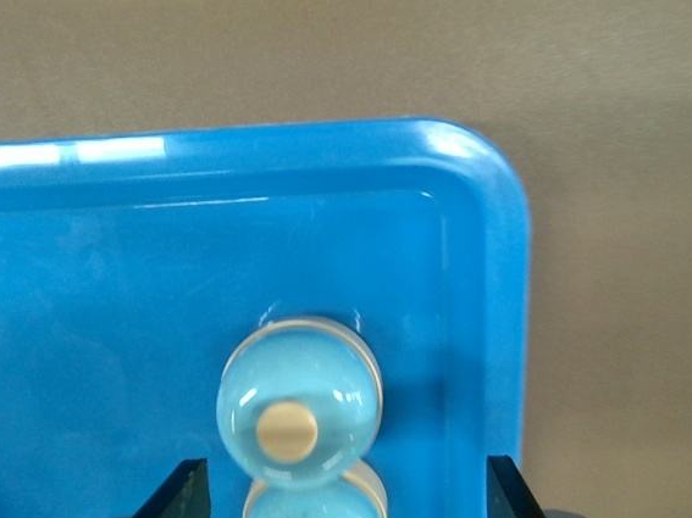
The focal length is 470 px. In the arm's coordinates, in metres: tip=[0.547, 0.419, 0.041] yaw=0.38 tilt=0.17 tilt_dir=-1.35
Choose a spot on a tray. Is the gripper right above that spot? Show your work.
Tray: pixel (140, 252)
Going straight down, the gripper lands at: (347, 466)
Gap right in the picture ≈ -0.082 m
Gap up in the picture ≈ 0.069 m
Picture right, in the arm's axes = (cos(yaw), sin(yaw)) = (cos(0.38), sin(0.38)) = (0.929, 0.371)
Picture up, in the arm's axes = (-sin(yaw), cos(yaw)) = (-0.371, 0.929)
Move = gap right × picture right + gap up × picture up = -0.082 × (0.929, 0.371) + 0.069 × (-0.371, 0.929) = (-0.102, 0.034) m
New position = tip + move = (0.547, 0.419) + (-0.102, 0.034) = (0.445, 0.453) m
Distance to move = √((-0.102)² + 0.034²) = 0.108 m
Lined up (within 0.02 m)? 0.108 ≥ 0.02, so no
